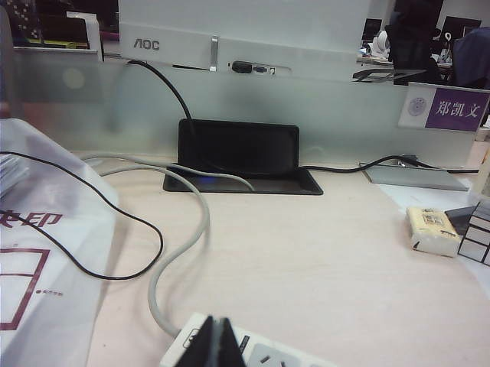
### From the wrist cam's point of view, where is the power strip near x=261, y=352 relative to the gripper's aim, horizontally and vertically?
right by 1.5 centimetres / down by 14.7 centimetres

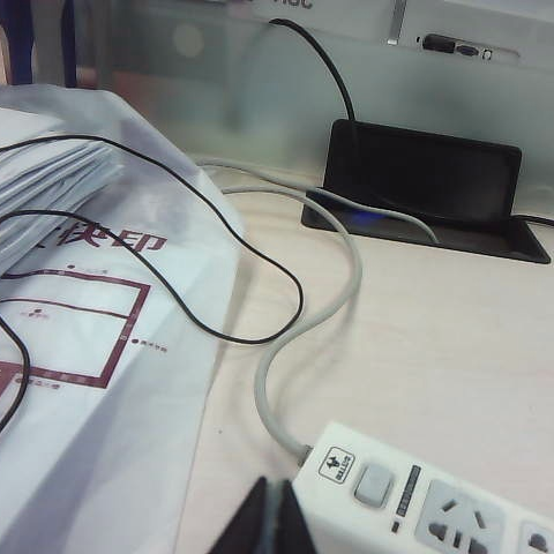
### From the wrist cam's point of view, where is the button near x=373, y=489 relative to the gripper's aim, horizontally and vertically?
right by 3.0 centimetres / down by 11.5 centimetres

